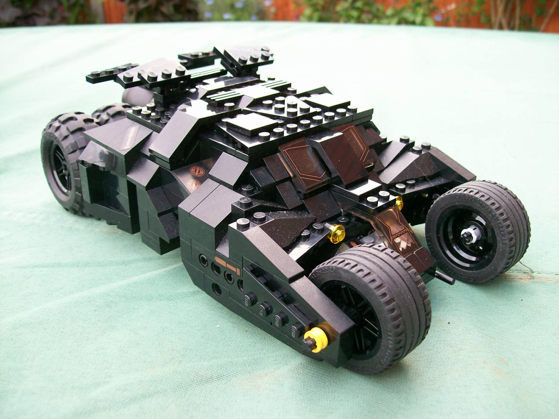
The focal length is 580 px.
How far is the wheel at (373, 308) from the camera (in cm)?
21.1
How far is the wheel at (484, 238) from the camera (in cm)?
26.1
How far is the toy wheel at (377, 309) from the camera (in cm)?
21.1
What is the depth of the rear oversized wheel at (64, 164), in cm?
30.8
